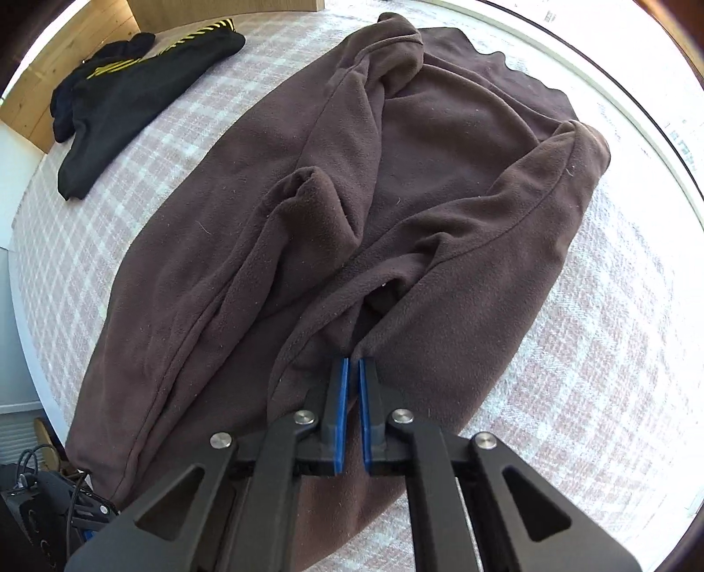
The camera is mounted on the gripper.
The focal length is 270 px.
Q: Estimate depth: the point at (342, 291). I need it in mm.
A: Depth: 116 mm.
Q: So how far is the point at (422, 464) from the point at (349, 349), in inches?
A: Roughly 2.6 in.
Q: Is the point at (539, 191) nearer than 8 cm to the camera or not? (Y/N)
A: N
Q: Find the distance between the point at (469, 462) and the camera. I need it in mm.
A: Maybe 62 mm.
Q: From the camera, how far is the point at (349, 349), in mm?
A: Approximately 117 mm.
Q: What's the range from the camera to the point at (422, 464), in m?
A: The depth is 0.056 m.
